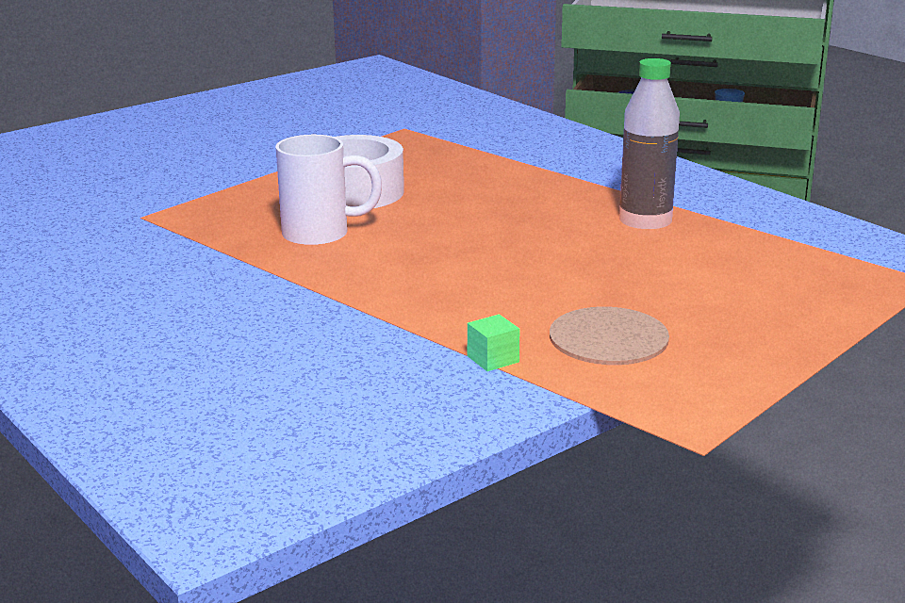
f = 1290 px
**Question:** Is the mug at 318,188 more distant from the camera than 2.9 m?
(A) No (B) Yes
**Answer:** A

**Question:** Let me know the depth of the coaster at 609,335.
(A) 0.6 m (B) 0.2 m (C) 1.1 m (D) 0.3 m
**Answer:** C

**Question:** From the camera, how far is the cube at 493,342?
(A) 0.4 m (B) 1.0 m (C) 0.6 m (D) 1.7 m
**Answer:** B

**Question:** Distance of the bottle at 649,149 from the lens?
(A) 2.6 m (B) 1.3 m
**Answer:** B

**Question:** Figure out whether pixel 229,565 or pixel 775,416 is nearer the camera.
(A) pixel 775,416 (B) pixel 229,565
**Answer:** B

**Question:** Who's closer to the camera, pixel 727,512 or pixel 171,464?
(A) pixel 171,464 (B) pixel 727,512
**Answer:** A

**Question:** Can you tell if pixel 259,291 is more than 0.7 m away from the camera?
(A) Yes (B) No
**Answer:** A

